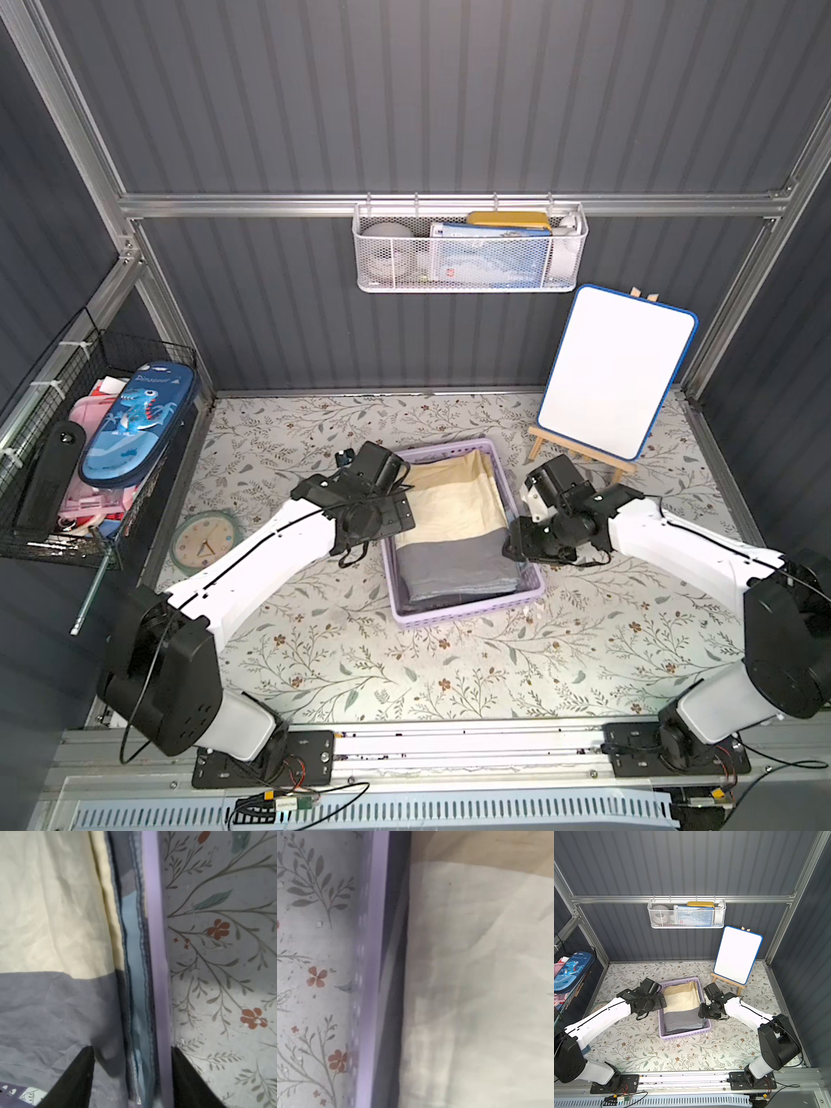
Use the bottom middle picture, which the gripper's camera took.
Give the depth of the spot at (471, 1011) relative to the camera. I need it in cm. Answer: 14.9 centimetres.
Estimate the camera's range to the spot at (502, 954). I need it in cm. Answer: 14.9 centimetres.
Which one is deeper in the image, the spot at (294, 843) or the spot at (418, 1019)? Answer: The spot at (294, 843).
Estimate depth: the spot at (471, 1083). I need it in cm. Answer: 15.2 centimetres.
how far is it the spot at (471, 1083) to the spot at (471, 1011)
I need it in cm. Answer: 2.7 centimetres.
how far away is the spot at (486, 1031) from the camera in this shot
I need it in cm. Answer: 15.0 centimetres.
